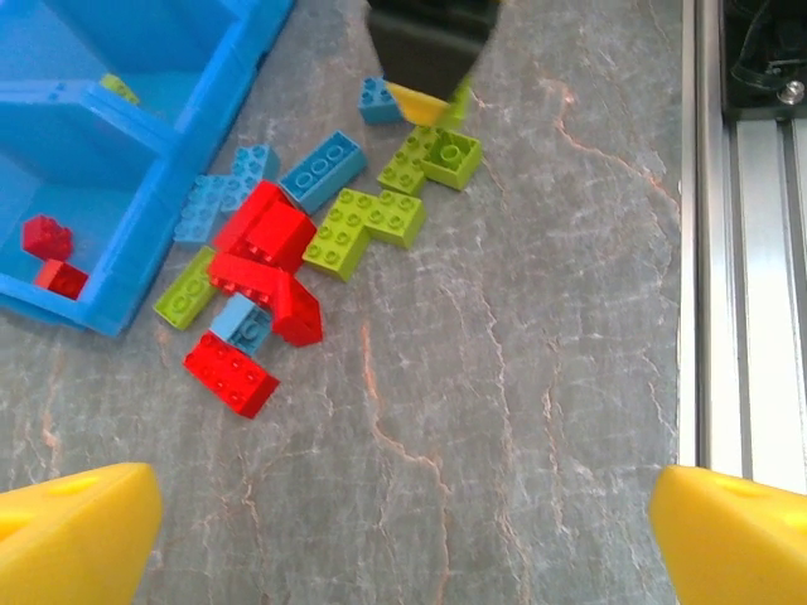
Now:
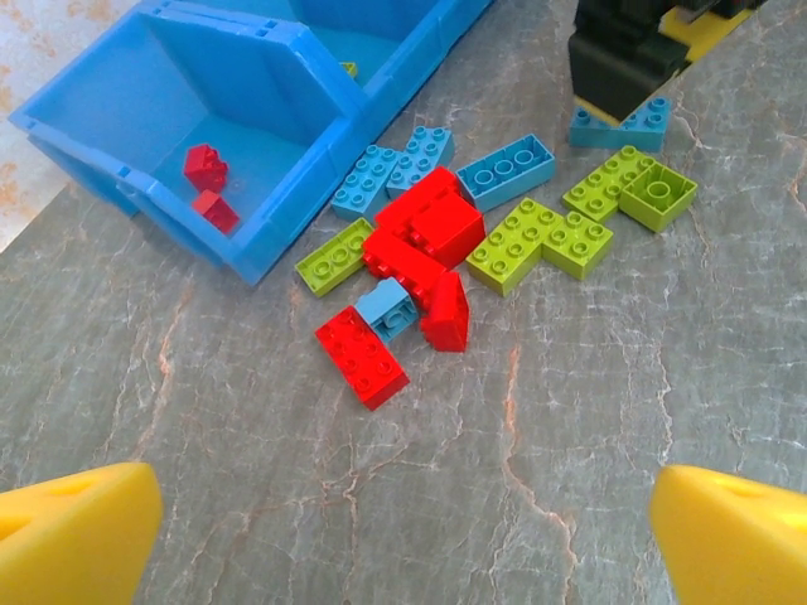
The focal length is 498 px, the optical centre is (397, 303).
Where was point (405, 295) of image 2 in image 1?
[252, 306]
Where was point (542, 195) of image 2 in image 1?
[362, 182]
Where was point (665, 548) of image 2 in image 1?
on the gripper
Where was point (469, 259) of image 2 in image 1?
[305, 257]
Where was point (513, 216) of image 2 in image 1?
[335, 208]
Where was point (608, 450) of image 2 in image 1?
[456, 388]
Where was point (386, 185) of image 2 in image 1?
[221, 210]
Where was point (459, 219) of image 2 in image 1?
[287, 224]
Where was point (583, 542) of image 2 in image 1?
[450, 473]
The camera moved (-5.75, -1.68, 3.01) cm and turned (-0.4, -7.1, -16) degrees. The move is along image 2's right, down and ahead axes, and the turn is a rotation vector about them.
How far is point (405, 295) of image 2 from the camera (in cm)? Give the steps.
Match in image 1: (252, 306)
Lens distortion: small
Corrected for the turn = (252, 306) rotated by (0.4, 7.1, 16) degrees = (321, 272)
Disparity in x = 321 - 405 = -84 px
Pixels from centre = 321 - 397 = -76 px
Depth = (focal length · move right - pixels from centre · move ahead) / disparity = (498 · (-5.75) - (-76) · 3.01) / (-84) = (-2863.5 - (-228.76)) / (-84) = -2634.74 / (-84) = 31.4 cm
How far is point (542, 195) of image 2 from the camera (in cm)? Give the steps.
Match in image 1: (362, 182)
Lens distortion: small
Corrected for the turn = (362, 182) rotated by (0.4, 7.1, 16) degrees = (458, 182)
Disparity in x = 458 - 542 = -84 px
Pixels from centre = 458 - 397 = 61 px
Depth = (focal length · move right - pixels from centre · move ahead) / disparity = (498 · (-5.75) - 61 · 3.01) / (-84) = (-2863.5 - 183.61) / (-84) = -3047.11 / (-84) = 36.3 cm
